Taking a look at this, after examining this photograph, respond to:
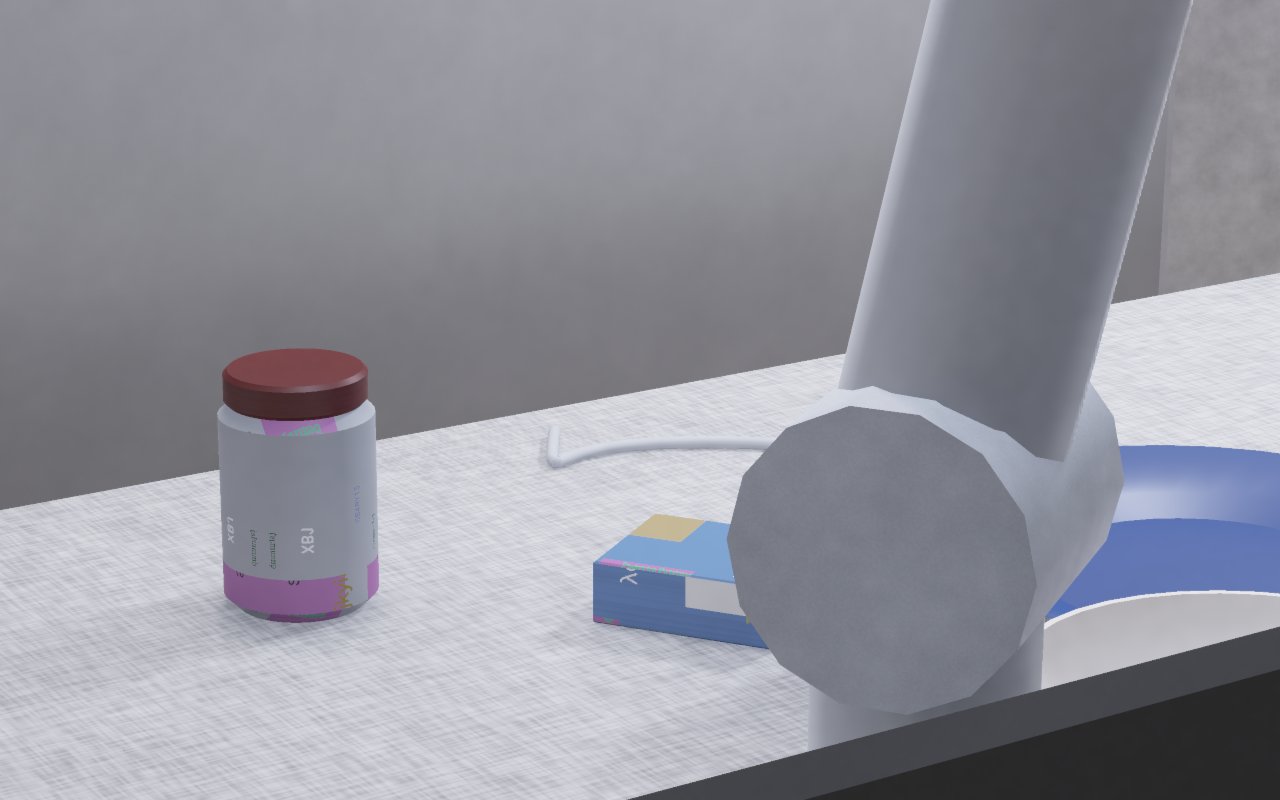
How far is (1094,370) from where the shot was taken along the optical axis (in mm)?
1711

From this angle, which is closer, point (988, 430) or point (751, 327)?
point (988, 430)

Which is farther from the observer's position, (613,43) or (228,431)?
(613,43)

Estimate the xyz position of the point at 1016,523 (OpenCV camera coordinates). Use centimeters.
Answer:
(11.3, 3.7, 94.2)

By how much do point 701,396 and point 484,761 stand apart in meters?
0.49

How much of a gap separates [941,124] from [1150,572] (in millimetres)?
502

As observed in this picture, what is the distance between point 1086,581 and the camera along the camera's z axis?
138.5 cm

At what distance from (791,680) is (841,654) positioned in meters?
0.31

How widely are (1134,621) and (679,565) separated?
0.667ft

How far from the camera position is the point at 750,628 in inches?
51.86

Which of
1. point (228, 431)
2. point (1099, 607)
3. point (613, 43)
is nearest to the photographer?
point (1099, 607)

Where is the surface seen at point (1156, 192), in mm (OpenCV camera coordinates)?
(344, -138, 2096)

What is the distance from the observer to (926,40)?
95.1cm

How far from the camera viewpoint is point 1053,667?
1.21 m

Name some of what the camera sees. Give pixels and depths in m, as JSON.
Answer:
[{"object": "jar", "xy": [298, 485], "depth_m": 1.320}]

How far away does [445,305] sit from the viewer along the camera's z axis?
1813 mm

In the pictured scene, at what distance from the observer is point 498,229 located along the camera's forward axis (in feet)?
5.97

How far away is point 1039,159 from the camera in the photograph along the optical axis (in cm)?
92.8
